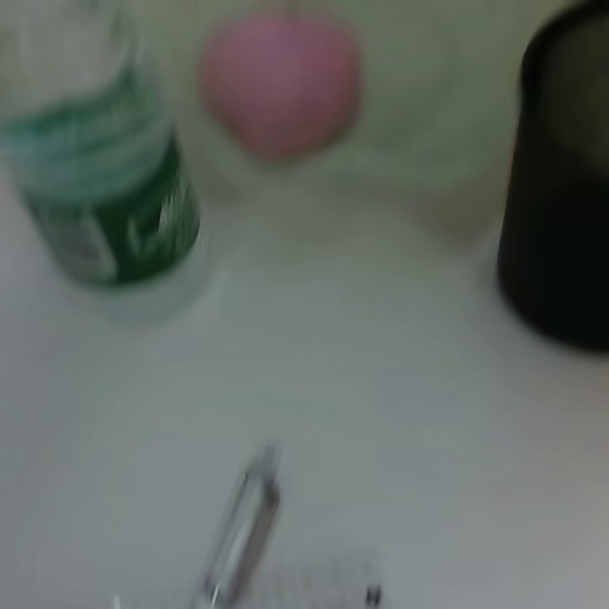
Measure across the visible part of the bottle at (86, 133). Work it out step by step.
Real size ≈ 5.5 cm
Edge pixels: (3, 159), (167, 108)
Size in pixels = √((167 - 3)² + (159 - 108)²) = 172 px
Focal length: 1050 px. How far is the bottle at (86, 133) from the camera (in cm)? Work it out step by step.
Distance = focal length · real size / size in pixels = 1050 · 5.5 / 172 = 33.6 cm
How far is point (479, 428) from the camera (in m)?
0.379
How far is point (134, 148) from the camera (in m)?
0.337
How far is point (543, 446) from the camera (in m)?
0.374
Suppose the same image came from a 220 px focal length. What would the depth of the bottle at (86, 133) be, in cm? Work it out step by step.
Distance = focal length · real size / size in pixels = 220 · 5.5 / 172 = 7.0 cm
